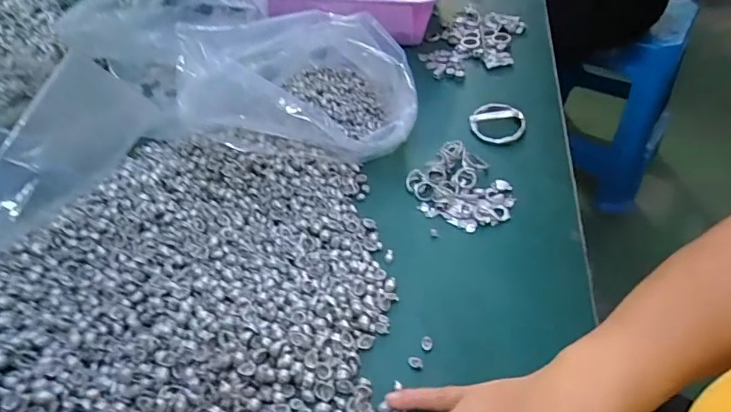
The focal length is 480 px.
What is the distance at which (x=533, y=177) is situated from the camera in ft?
1.587

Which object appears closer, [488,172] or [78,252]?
[78,252]

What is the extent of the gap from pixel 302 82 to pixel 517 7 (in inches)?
12.99

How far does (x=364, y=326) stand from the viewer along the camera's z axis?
0.385 metres

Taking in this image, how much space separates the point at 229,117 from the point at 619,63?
3.049ft

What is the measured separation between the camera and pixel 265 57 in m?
0.520

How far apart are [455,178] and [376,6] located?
0.261 meters

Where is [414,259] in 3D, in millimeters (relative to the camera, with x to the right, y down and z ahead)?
(44, 48, 434)

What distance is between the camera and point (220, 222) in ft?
1.515

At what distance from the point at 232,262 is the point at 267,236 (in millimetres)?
42

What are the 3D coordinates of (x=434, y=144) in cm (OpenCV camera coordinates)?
(7.8, -6.9, 54.4)

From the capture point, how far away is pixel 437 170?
1.621 feet

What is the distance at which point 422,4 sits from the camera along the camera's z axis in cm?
59.2

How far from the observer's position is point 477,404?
0.316m

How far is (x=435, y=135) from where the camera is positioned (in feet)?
1.808

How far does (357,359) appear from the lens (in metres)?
0.369

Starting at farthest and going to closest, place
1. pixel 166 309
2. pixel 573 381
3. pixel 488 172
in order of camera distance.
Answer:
pixel 488 172
pixel 166 309
pixel 573 381

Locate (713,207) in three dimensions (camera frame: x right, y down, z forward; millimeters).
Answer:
(935, 3, 1297)

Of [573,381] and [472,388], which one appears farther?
[472,388]

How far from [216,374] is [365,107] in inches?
12.55

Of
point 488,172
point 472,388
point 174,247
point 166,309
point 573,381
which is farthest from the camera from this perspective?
point 488,172

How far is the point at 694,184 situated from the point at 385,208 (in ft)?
3.973
